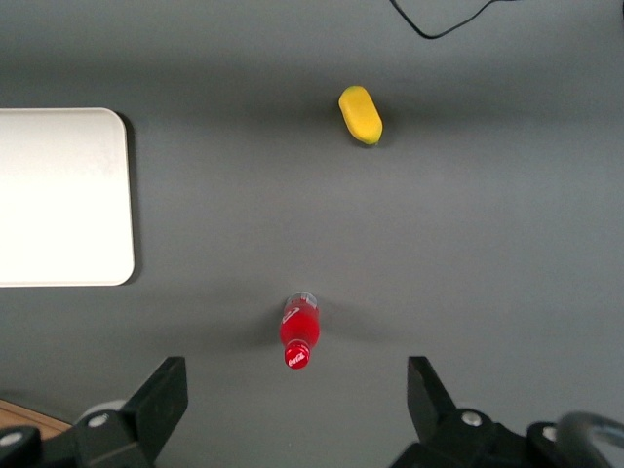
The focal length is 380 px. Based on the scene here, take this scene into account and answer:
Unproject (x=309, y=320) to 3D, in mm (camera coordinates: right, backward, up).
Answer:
(-9, -483, -110)

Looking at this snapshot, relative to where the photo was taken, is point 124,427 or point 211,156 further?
point 211,156

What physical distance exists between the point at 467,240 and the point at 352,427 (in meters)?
0.357

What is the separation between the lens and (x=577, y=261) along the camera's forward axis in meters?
0.593

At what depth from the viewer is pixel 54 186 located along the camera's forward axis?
1.861 ft

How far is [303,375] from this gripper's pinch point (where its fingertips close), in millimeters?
482

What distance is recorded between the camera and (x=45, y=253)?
57.7 cm

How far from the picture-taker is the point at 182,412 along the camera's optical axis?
14.0cm

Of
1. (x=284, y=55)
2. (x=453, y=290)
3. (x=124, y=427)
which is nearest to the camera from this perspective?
(x=124, y=427)

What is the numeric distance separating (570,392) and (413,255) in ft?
1.158

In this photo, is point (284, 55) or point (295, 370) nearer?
point (284, 55)

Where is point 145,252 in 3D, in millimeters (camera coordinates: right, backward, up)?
(-265, -580, -27)

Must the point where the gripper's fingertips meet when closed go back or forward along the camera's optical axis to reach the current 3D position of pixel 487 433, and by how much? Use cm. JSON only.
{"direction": "back", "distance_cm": 6.5}

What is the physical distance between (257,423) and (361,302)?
0.262 m

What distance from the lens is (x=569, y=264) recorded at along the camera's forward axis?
0.593 m

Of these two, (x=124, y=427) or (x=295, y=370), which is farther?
(x=295, y=370)

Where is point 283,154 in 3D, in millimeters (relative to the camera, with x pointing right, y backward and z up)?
(-50, -568, 121)

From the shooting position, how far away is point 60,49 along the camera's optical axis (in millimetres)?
548

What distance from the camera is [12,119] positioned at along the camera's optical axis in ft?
1.825

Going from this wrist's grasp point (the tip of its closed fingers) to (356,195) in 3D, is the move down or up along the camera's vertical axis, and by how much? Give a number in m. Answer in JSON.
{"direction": "up", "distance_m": 0.113}

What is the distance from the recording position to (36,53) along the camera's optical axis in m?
0.548

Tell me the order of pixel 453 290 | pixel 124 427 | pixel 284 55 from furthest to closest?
pixel 453 290, pixel 284 55, pixel 124 427

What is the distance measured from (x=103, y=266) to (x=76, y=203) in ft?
0.344

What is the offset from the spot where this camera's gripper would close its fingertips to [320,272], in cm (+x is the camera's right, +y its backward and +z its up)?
(1.5, -43.2, -0.6)

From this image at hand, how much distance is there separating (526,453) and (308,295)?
507mm

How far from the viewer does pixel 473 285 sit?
593 millimetres

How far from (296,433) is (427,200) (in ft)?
1.417
